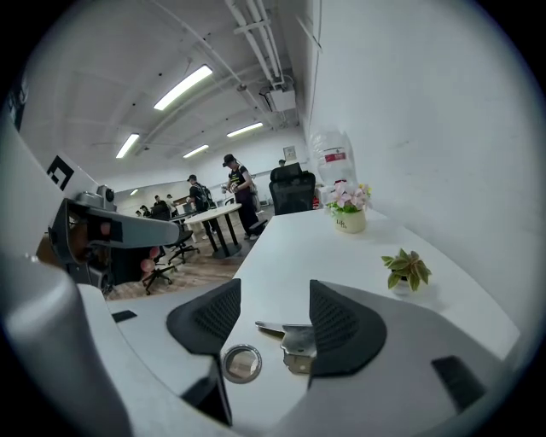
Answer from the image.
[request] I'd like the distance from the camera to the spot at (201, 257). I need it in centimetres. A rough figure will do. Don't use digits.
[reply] two hundred twenty-two centimetres
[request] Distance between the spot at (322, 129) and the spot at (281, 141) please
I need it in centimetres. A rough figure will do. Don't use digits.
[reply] four hundred fifty-three centimetres
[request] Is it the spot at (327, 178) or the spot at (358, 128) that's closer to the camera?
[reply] the spot at (358, 128)
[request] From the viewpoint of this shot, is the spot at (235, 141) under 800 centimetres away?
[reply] yes
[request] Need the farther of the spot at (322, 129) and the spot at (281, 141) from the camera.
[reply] the spot at (281, 141)
